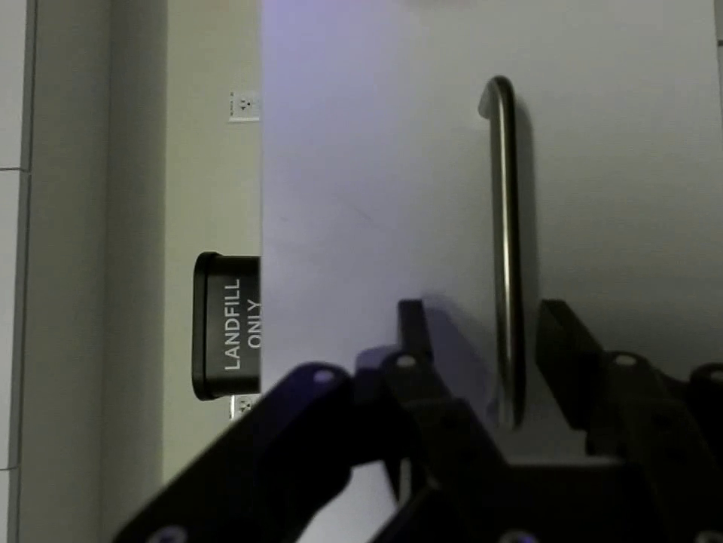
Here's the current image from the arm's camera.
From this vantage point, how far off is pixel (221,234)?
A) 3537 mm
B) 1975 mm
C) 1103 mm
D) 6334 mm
C) 1103 mm
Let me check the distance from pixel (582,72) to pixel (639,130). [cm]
2.6 cm
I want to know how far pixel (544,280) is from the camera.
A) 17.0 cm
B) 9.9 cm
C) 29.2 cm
A) 17.0 cm
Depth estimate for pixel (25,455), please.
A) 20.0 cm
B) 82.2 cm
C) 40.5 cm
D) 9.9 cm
B) 82.2 cm
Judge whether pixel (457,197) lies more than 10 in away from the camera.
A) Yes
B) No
B) No
